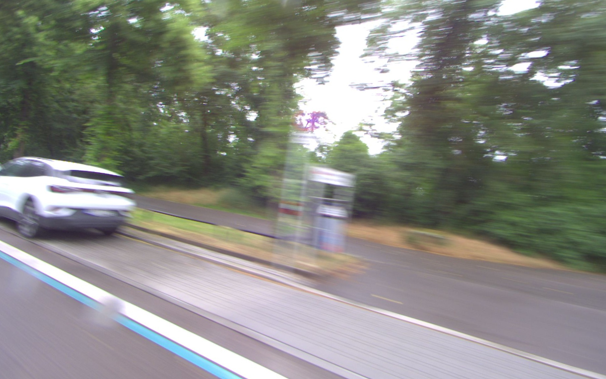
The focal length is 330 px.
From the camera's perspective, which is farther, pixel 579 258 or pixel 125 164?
pixel 125 164

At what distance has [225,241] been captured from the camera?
25.7 ft

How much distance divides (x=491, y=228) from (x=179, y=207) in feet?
42.2

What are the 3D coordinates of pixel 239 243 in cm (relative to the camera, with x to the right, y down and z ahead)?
(-149, 123, 767)

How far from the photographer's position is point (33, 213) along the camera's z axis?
6597mm

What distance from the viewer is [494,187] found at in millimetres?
11121

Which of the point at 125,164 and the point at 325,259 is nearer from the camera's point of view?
the point at 325,259

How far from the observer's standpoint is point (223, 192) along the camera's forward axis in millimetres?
16898

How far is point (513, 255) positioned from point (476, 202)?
2484mm

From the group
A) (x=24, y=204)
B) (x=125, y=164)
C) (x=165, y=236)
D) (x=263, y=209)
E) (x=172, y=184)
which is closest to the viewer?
(x=24, y=204)

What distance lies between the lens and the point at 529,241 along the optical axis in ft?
35.0

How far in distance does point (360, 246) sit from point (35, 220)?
8.05 meters

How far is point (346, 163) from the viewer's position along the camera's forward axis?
514 inches

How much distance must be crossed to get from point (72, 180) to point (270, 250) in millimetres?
4242

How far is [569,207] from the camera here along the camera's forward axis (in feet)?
33.8

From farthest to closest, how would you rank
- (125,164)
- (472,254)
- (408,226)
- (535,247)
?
1. (125,164)
2. (408,226)
3. (535,247)
4. (472,254)

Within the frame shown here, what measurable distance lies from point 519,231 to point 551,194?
190cm

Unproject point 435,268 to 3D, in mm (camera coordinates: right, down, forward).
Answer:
(3305, 1890, 8126)

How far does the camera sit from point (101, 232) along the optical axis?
26.2 ft

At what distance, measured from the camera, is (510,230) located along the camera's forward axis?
35.5 ft

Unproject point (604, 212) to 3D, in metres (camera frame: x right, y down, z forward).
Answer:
(9.80, 0.72, 10.64)

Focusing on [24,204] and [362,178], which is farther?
[362,178]

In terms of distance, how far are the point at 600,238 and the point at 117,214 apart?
13886 millimetres
